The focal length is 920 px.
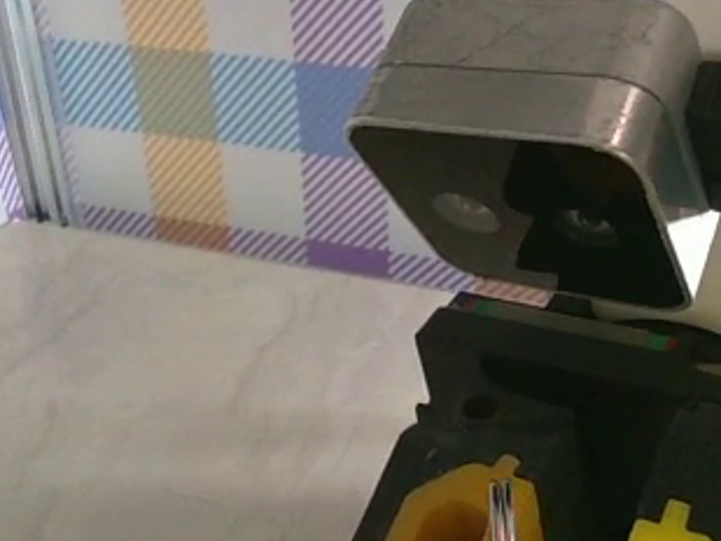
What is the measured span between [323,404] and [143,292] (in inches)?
9.32

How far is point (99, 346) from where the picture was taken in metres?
0.73

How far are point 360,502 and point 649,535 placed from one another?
44.0 centimetres

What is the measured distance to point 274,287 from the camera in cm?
79.8

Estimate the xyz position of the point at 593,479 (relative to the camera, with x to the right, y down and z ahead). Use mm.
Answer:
(42, 37, 160)

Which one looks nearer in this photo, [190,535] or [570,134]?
[570,134]

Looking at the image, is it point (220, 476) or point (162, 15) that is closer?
point (220, 476)

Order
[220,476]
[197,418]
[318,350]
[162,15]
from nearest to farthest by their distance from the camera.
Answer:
[220,476] → [197,418] → [318,350] → [162,15]

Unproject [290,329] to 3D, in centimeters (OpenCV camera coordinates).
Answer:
(-5.3, 4.6, 73.5)

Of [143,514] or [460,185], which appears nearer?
[460,185]

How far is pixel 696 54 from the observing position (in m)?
0.11

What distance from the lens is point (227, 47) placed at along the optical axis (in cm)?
87.0

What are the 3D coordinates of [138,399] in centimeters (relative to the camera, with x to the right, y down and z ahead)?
(-15.0, 8.9, 66.0)

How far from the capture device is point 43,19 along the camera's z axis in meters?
0.94

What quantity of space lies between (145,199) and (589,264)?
35.11 inches

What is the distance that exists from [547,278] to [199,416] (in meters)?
0.52

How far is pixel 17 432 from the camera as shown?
0.64 meters

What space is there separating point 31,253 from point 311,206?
0.839ft

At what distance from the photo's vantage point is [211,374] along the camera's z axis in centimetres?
68.6

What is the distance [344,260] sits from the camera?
914mm

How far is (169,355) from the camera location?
2.338 feet

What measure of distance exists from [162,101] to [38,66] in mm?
133

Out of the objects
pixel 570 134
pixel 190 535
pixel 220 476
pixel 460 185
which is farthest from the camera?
pixel 220 476
